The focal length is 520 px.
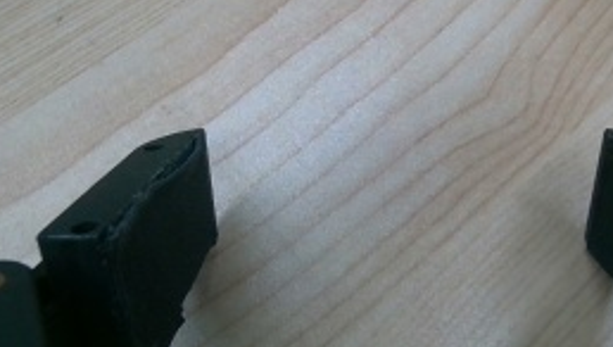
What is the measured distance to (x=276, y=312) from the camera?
9.7cm

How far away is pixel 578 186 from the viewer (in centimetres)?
10.1

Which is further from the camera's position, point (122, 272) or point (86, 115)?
point (86, 115)

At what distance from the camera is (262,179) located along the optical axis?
108 mm

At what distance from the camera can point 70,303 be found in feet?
0.215

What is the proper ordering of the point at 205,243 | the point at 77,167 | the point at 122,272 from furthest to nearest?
the point at 77,167 → the point at 205,243 → the point at 122,272

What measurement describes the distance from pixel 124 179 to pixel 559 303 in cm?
7.8

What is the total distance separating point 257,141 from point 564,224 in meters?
0.066

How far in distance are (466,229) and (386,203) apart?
17 mm

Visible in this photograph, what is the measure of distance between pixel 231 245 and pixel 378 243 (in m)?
0.029

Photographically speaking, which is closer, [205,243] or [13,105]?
[205,243]

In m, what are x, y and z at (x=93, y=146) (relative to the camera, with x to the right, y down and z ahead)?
(-0.045, -0.006, 0.115)

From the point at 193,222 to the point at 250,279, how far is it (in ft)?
0.066

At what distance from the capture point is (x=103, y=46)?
12.7cm

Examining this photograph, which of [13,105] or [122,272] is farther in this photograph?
[13,105]

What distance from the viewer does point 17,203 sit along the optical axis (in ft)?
0.365

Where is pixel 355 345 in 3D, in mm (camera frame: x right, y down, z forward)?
(9, 31, 93)

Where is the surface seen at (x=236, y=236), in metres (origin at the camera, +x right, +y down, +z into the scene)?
(-0.013, 0.012, 0.104)

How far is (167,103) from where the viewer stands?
118mm

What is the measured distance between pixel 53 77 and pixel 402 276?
0.296 feet

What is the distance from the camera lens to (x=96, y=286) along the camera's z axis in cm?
6.4

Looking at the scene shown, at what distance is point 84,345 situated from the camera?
0.222ft

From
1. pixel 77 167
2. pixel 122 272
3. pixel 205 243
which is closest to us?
pixel 122 272
